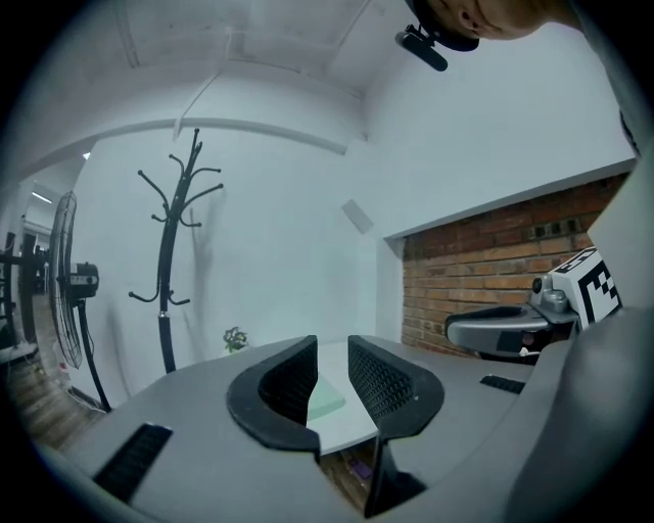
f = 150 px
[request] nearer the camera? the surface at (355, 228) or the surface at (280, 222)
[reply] The surface at (280, 222)
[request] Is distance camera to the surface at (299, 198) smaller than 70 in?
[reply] Yes
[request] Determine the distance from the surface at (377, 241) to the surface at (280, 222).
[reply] ~22.8 in
